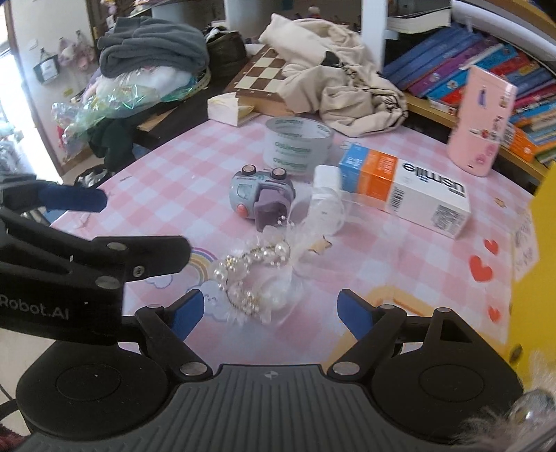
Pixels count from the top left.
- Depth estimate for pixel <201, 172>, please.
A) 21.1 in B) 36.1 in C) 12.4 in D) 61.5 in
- C)
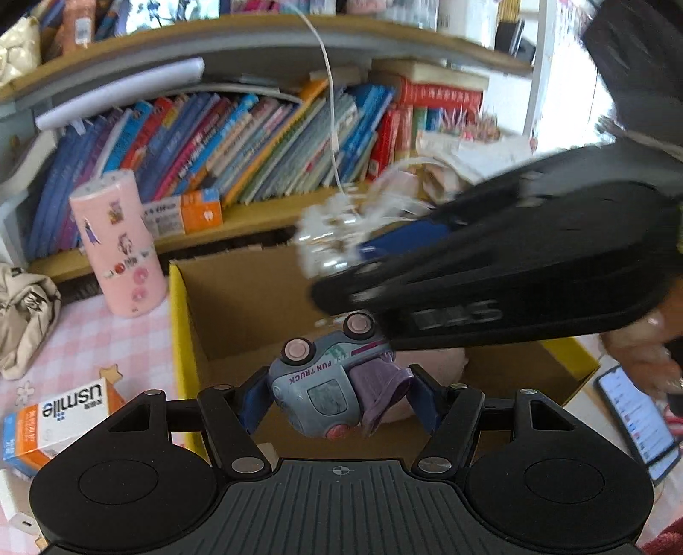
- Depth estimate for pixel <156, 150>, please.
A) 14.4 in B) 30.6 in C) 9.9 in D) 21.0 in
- A)
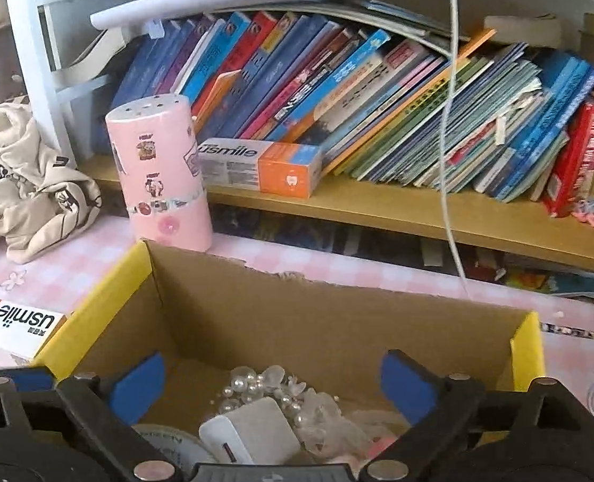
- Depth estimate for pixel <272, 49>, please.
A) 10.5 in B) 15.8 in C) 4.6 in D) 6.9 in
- B)
